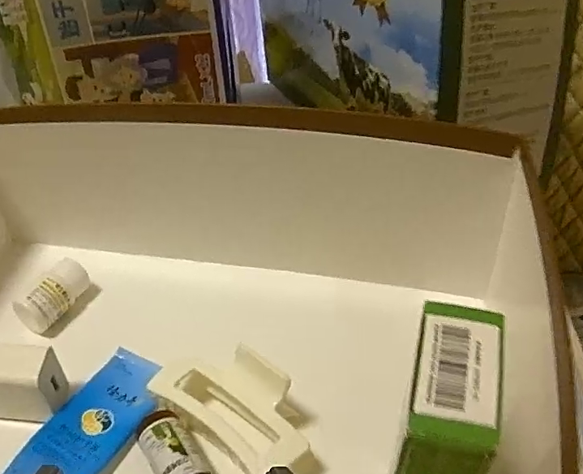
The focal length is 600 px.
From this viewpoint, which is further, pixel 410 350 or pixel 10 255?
pixel 10 255

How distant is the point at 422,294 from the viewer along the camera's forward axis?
1.223ft

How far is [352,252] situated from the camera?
0.368 metres

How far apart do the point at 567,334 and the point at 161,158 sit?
24.1 cm

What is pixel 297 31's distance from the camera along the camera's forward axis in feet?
1.649

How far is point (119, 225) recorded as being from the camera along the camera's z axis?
0.390 m

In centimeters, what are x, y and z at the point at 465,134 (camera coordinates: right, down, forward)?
(9.1, -5.4, 30.4)

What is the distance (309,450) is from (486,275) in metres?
0.159

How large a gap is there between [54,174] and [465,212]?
0.252 meters

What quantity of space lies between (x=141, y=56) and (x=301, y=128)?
0.545 feet

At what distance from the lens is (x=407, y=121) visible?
309mm

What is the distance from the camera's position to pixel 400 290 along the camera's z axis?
1.233 feet

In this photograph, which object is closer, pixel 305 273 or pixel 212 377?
pixel 212 377

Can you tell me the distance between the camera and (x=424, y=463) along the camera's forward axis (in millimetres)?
175

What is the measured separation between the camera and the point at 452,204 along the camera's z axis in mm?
330

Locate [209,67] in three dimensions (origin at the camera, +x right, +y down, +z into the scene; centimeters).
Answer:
(-5.5, -12.4, 43.1)

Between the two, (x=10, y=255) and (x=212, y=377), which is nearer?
(x=212, y=377)

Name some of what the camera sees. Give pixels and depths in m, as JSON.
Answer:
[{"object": "green carton", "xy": [452, 398], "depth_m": 0.177}, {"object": "adapter", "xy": [11, 389], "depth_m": 0.280}, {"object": "tube", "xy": [77, 431], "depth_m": 0.286}]
